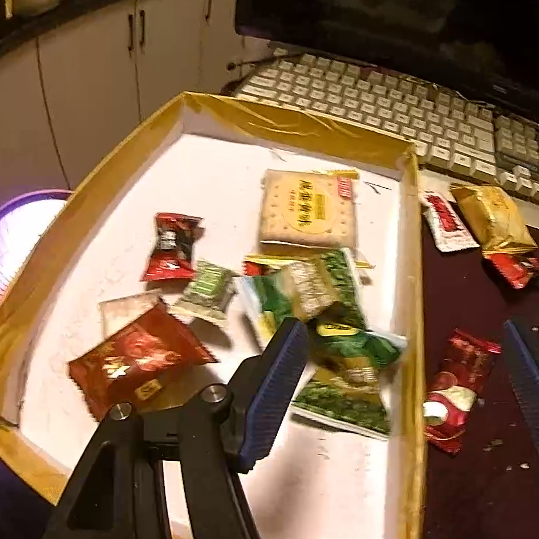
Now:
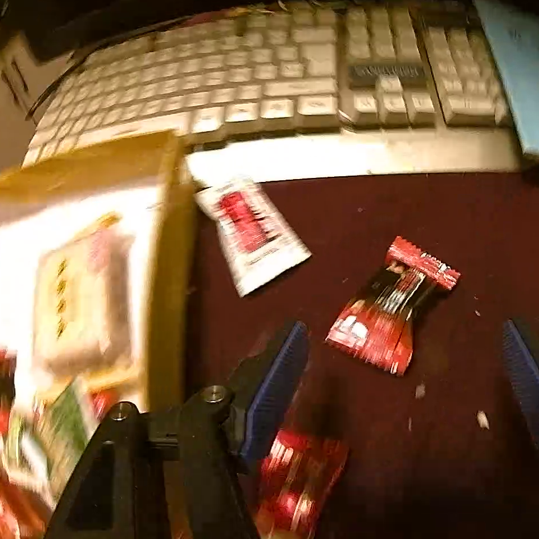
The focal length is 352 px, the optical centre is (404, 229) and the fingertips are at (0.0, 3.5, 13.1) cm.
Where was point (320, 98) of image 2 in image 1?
[487, 164]
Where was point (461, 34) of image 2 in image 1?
out of view
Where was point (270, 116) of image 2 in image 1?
[458, 163]
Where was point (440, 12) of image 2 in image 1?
out of view
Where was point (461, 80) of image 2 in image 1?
out of view
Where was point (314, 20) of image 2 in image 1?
[480, 113]
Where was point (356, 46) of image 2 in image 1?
[505, 140]
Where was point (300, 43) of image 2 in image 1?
[472, 125]
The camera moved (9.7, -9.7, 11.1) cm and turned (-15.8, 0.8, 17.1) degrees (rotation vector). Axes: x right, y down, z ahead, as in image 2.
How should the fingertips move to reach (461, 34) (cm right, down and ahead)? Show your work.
Same point in image 1: out of view, so can't triangulate
Depth ≈ 25.6 cm
Right of the camera ≈ 4.7 cm
Down from the camera ≈ -16.1 cm
Offset = (right, down, depth) - fingertips = (4.7, -16.1, 25.6) - (0.0, 3.5, 13.1) = (4.7, -19.6, 12.5) cm
If I closed now, would that point be between the fingertips? no
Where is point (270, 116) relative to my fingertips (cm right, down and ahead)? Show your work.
Same point in image 1: (458, 163)
Lens distortion: too large to triangulate
Depth ≈ 19.9 cm
Right of the camera ≈ -8.3 cm
Down from the camera ≈ -7.0 cm
Offset = (right, down, depth) - fingertips = (-8.3, -7.0, 19.9) - (0.0, 3.5, 13.1) = (-8.3, -10.5, 6.8) cm
If I closed now, would that point be between the fingertips? no
